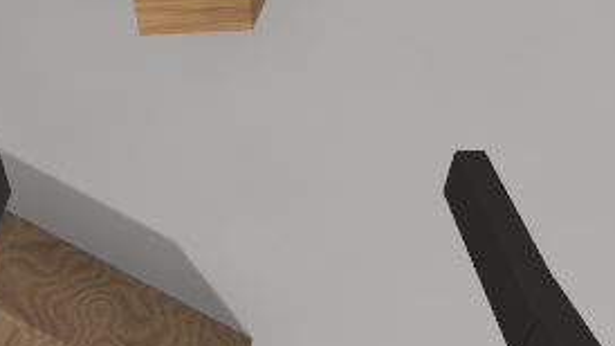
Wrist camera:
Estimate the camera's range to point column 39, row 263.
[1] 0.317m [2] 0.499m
1
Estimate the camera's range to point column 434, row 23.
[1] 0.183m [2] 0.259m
2
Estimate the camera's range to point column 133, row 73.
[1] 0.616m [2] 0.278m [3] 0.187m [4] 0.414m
2
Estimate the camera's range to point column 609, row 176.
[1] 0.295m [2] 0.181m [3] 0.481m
1
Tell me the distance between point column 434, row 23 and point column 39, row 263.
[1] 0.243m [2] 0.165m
1
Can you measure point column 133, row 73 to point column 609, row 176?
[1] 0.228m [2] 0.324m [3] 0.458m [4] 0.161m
1
